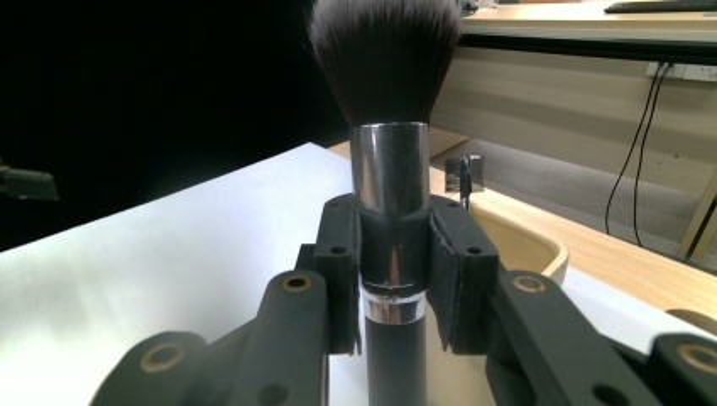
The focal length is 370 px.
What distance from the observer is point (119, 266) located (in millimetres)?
398

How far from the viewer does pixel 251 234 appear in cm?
42.6

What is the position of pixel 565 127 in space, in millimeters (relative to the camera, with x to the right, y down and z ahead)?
(756, -270, 1330)

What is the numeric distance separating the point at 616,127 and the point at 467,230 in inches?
56.01

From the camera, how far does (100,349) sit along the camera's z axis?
0.304 metres

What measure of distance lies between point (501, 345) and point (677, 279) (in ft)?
1.253

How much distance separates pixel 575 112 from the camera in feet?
4.209

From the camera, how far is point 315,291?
67 millimetres

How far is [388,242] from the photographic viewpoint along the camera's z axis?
0.084m

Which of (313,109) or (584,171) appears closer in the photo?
(313,109)

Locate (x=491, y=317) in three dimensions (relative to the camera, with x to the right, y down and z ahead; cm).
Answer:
(2.6, 2.3, 7.2)

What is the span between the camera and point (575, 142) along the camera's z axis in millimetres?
1325

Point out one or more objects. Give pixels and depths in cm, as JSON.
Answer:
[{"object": "brush", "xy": [389, 198], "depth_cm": 7.9}]

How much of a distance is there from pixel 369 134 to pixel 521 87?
59.70 inches

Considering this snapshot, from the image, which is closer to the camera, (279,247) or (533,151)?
(279,247)

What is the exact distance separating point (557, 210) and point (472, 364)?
5.097ft

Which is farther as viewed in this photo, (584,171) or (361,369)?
(584,171)

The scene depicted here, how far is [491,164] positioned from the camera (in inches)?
67.68
